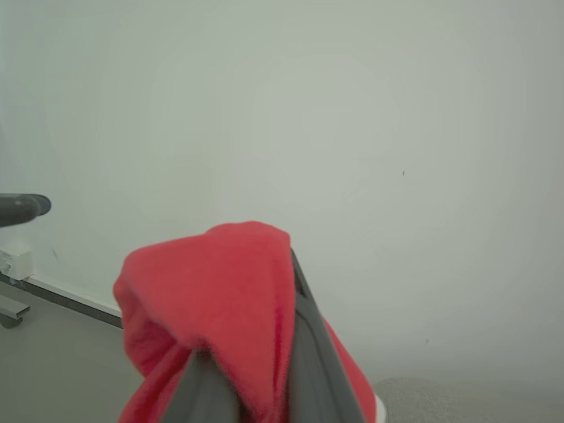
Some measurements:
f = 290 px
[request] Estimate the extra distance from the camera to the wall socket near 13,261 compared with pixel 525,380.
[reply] About 0.238 m.
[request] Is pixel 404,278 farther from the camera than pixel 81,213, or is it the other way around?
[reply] Pixel 81,213.
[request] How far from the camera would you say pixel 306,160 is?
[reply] About 0.595 m.
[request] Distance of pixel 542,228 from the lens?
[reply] About 0.515 m.
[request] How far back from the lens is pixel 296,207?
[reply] About 0.620 m.
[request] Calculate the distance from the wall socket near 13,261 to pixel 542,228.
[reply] About 1.330 m.
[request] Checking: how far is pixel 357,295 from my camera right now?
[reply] About 0.629 m.
